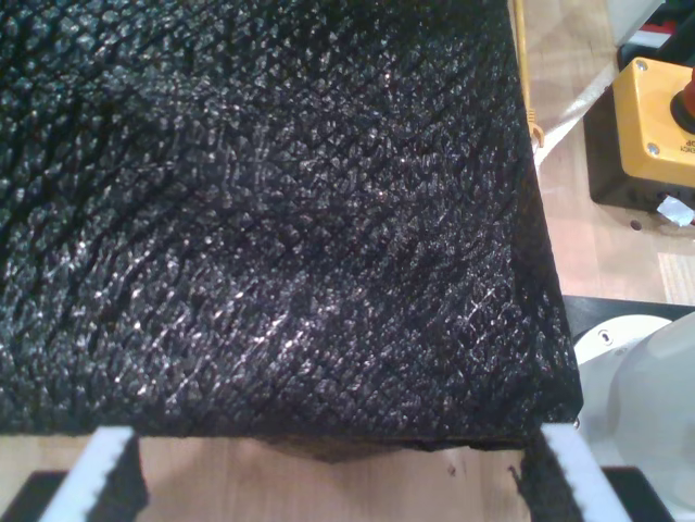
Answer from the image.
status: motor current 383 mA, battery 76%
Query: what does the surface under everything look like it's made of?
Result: it looks like light-coloured wood.
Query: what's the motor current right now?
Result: 383 mA
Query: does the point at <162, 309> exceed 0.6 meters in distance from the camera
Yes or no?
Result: No
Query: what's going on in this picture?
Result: a shiny black textured sheet or bag lies on a light wooden surface between two gripper fingers, with a yellow and black button box and a whitish rounded object off to the right.
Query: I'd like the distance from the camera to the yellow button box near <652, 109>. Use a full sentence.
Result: The camera's distance to the yellow button box near <652, 109> comes out to 0.380 meters.
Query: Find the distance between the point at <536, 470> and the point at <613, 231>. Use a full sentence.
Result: The point at <613, 231> lies at a distance from the point at <536, 470> of about 0.323 meters.
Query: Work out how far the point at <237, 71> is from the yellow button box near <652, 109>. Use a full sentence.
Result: Taking depth into account, the point at <237, 71> and the yellow button box near <652, 109> are 0.237 meters apart.
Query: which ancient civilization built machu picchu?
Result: the inca
